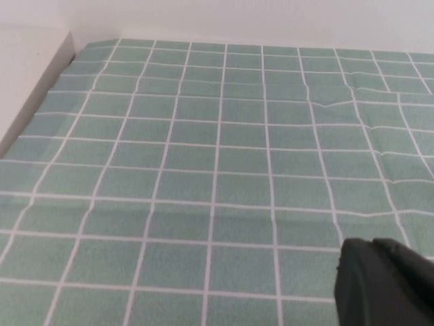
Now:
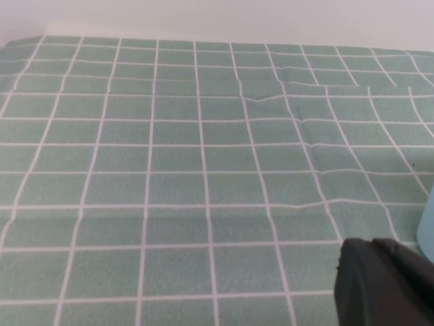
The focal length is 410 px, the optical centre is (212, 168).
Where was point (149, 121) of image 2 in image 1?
[217, 122]
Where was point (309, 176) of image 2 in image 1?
[378, 184]
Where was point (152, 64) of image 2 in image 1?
[221, 68]
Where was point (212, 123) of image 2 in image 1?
[278, 127]
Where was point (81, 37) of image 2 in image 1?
[154, 41]
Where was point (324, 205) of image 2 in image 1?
[394, 215]
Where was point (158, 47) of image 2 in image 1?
[226, 51]
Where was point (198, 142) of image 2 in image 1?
[264, 145]
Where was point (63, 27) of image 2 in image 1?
[138, 31]
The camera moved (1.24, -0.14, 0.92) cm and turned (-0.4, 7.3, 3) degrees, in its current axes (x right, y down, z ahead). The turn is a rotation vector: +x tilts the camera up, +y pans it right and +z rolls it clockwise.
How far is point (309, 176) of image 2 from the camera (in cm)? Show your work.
Match in image 1: (378, 184)
Lens distortion: small
Without the rotation = (378, 184) rotated by (0.4, -7.3, -3) degrees = (320, 174)
Shift in x = 320 - 309 = 11 px
Pixels from centre = 320 - 212 = 108 px
Depth = (focal length * move right - pixels from centre * move ahead) / shift = (410 * 1.24 - 108 * 0.92) / 11 = (508.4 - 99.36) / 11 = 409.04 / 11 = 37.2 cm
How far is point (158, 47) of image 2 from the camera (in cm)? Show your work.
Match in image 1: (226, 51)
Lens distortion: small
Without the rotation = (226, 51) rotated by (0.4, -7.3, -3) degrees = (167, 48)
Shift in x = 167 - 158 = 9 px, too small to triangulate
Depth by eye ≈ 58.2 cm
